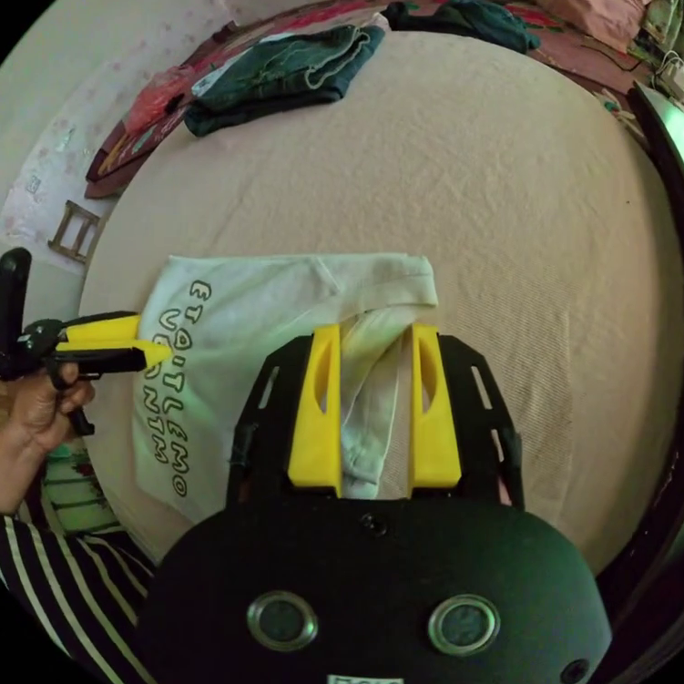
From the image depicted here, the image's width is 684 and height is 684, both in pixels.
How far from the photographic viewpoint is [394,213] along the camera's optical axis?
16.3 cm

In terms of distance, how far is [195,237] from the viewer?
235 mm

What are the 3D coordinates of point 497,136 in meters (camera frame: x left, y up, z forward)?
(-0.125, 0.172, 0.143)

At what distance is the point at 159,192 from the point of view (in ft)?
0.973

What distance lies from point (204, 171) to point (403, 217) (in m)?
0.277

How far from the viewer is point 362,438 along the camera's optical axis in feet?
0.467

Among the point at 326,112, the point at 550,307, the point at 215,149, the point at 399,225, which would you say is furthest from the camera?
the point at 215,149

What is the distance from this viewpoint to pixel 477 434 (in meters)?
0.066

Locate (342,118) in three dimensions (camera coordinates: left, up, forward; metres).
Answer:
(0.007, 0.224, 0.199)

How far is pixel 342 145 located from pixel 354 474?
26.0 cm

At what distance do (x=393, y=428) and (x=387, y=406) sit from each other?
0.014 m

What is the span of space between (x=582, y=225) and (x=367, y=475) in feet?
0.723

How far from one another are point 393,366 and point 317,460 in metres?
0.089

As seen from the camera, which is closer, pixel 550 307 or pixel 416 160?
pixel 550 307

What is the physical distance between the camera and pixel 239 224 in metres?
0.213

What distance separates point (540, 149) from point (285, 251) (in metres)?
0.229

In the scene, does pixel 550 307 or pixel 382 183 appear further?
pixel 382 183

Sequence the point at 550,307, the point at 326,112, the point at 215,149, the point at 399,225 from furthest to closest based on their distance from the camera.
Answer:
the point at 215,149 → the point at 326,112 → the point at 399,225 → the point at 550,307

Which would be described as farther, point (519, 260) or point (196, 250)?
point (196, 250)

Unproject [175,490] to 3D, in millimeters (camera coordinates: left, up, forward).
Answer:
(155, -135, 185)

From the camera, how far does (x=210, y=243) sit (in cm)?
22.3

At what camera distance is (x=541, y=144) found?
0.423 feet

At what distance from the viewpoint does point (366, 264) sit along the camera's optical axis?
15.8 cm
